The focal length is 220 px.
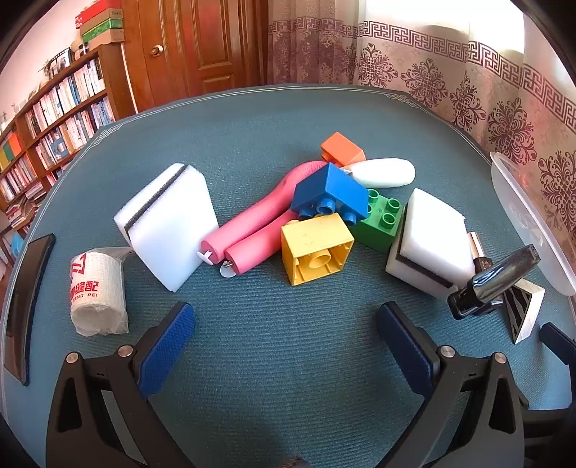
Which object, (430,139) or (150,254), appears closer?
(150,254)

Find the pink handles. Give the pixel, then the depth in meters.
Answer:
[262,233], 0.120 meters

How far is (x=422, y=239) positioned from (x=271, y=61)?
0.93 meters

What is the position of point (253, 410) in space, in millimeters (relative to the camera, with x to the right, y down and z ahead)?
(-14, 79, 81)

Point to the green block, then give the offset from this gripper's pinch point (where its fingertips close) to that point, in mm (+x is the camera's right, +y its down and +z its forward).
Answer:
[381, 221], offset (57, -46, -10)

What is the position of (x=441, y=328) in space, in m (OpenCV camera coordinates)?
(0.094, 0.052, 0.100)

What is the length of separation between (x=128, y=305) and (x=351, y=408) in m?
0.14

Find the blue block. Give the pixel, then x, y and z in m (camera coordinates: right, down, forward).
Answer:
(329, 192), at (0.021, -0.023, 0.101)

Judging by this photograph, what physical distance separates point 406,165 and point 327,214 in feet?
0.34

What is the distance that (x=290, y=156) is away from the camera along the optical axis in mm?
198

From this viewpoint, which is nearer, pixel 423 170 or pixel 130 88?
pixel 423 170

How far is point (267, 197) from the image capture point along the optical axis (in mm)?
143

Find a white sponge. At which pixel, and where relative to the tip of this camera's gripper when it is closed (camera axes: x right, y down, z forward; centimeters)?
(167, 224), offset (-5.4, -4.2, -3.9)

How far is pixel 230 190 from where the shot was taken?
170 mm

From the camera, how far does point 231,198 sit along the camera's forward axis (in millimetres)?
164

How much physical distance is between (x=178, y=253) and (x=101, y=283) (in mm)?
49

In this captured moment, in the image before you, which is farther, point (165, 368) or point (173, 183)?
point (173, 183)

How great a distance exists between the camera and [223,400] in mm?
83

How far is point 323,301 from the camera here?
115 millimetres

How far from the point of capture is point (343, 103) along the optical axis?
30.7 centimetres

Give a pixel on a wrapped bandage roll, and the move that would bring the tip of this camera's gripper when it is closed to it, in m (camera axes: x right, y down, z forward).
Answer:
(97, 293), offset (-0.095, -0.008, -0.051)

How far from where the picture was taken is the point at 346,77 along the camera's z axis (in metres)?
0.58

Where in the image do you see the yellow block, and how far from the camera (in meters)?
[317,248], 0.100 meters
